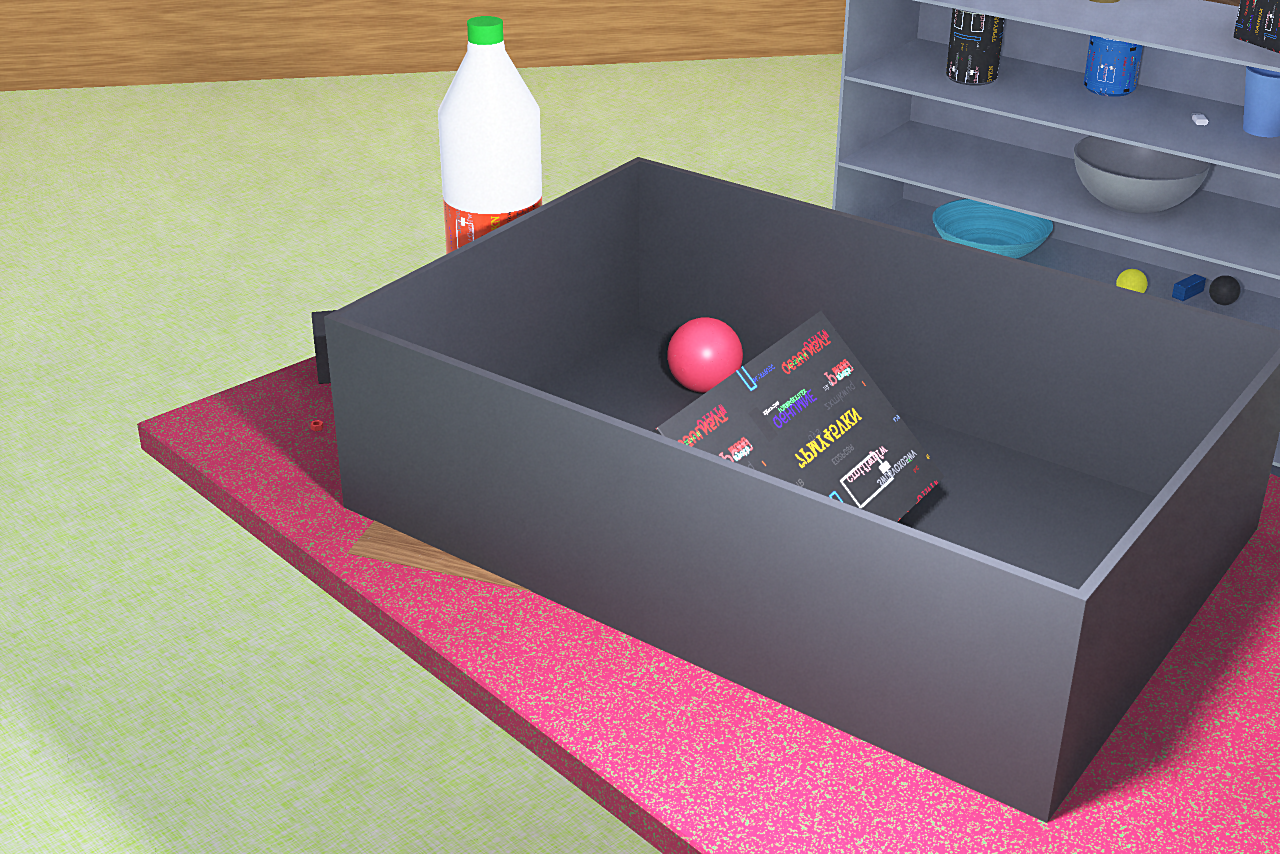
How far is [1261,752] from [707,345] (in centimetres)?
57.2

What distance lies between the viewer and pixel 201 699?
2.048 meters

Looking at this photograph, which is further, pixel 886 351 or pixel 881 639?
pixel 886 351

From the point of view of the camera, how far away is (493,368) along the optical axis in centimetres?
142.1

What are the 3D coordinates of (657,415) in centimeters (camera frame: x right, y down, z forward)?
(1.5, -1.0, 144.6)

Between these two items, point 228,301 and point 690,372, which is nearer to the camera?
point 690,372

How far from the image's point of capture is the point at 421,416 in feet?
4.001

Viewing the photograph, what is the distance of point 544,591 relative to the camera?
1.220 meters

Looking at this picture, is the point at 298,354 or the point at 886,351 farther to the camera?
the point at 298,354

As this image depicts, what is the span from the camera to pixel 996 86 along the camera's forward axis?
94.10 inches

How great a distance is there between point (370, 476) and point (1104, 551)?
56.7cm

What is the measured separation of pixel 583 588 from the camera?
3.912 ft

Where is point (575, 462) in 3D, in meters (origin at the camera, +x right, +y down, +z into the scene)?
(-0.044, 0.024, 1.142)

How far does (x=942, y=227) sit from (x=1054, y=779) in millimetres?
1644

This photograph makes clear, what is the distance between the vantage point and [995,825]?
1023mm

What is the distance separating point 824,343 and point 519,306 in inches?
11.57

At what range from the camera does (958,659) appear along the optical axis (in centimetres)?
101.2
